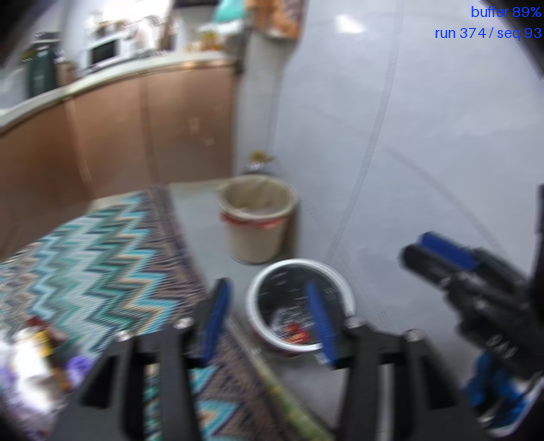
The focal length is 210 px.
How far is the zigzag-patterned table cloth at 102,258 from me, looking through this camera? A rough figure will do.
236 mm
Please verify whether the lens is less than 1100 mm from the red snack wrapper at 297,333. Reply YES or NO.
YES
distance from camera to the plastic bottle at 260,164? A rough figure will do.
845 mm
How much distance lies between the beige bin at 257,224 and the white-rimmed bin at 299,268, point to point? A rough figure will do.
194 mm
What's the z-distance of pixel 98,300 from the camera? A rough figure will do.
190 mm
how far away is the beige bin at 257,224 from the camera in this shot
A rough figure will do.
638 mm
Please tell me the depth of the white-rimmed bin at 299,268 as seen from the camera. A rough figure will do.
537 mm
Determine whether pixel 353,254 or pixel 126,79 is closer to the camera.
Pixel 353,254
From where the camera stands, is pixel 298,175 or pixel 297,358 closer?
Pixel 297,358
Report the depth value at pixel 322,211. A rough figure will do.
596 mm
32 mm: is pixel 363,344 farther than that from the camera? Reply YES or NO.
YES
